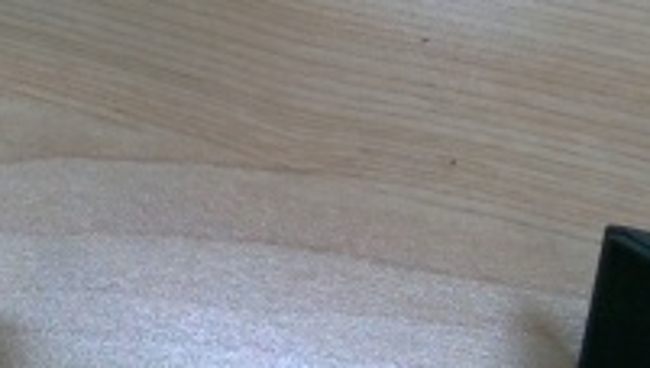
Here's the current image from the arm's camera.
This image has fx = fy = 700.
**Question:** Tell me the distance from the camera to the surface at x=266, y=234. Report lengths in cm.
**Answer:** 11 centimetres

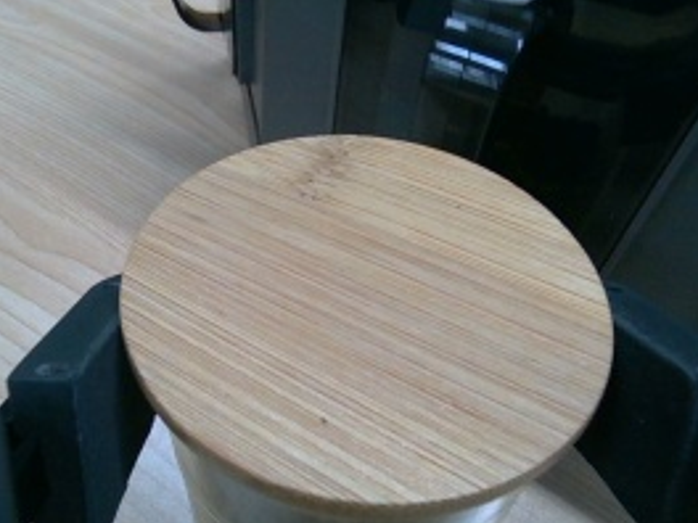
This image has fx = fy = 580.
**Question:** Tell me the distance from the camera to the surface at x=130, y=402. Report lengths in cm.
**Answer:** 8 centimetres

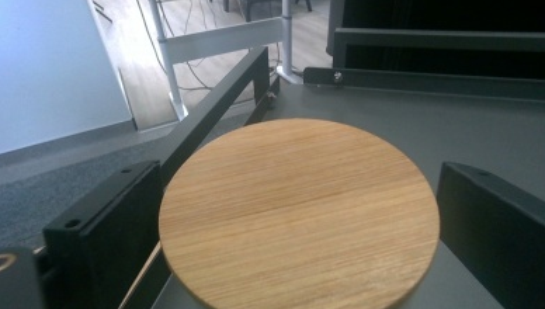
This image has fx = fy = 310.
**Question:** Tell me the distance from the camera to the surface at x=40, y=97. Report lengths in cm.
**Answer:** 132 centimetres

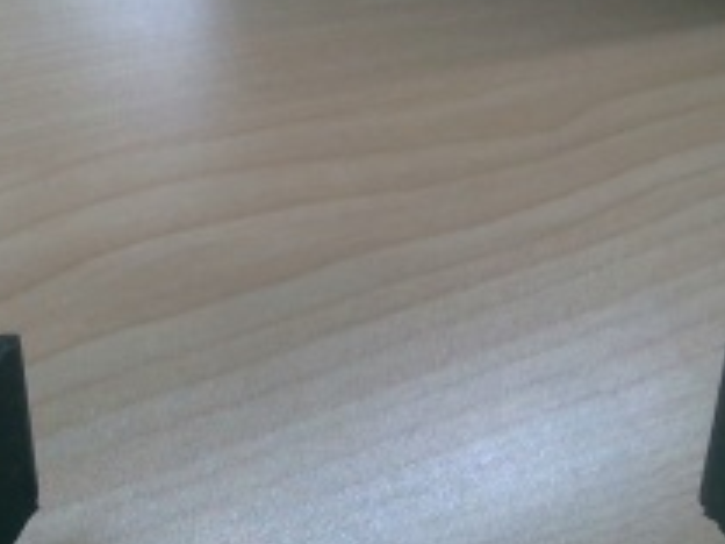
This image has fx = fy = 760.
**Question:** Tell me the distance from the camera to the surface at x=461, y=109. Report lengths in cm.
**Answer:** 19 centimetres

